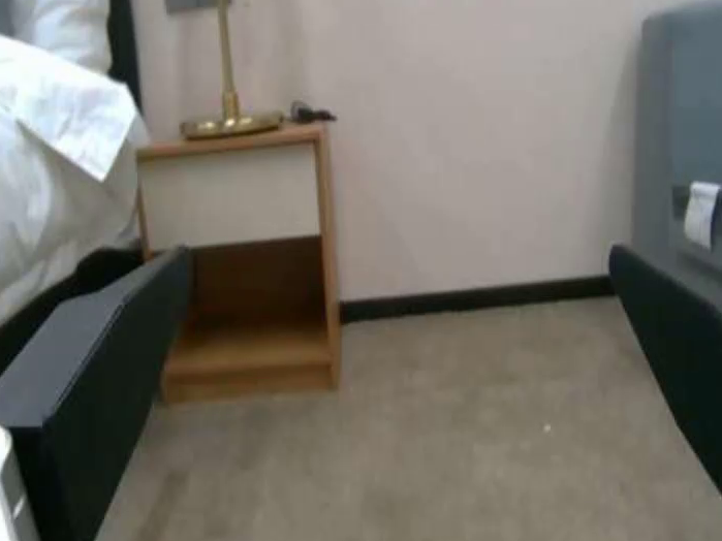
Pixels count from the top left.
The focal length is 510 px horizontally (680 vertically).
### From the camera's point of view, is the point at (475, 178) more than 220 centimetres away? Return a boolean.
False

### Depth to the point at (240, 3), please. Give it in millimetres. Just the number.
1275

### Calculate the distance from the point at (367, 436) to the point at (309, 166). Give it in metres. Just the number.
0.417

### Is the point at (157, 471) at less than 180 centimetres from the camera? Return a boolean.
True

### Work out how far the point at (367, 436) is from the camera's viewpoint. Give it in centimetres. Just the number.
98.5

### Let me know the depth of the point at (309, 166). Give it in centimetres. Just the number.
102.2

